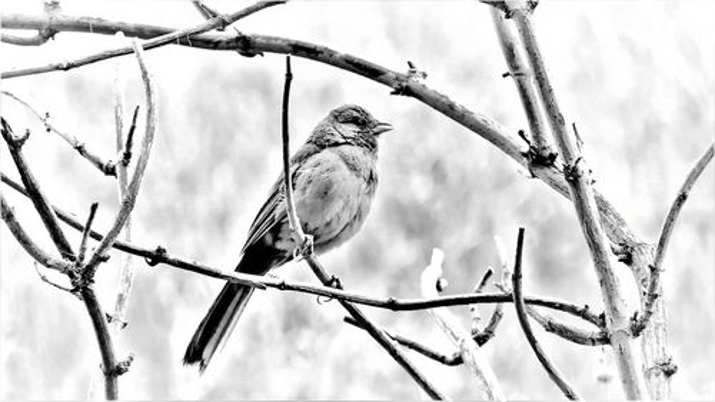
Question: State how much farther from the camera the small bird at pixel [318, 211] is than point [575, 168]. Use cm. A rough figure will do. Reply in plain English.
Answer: About 28 cm further away.

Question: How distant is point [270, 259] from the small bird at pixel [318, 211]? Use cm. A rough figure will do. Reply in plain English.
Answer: roughly 4 cm

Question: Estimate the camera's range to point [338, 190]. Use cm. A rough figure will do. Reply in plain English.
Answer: 71 cm.

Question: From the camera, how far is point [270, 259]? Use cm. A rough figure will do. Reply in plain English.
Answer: It's 72 cm away.

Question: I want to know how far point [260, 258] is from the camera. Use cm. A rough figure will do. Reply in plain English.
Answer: Close to 72 cm.

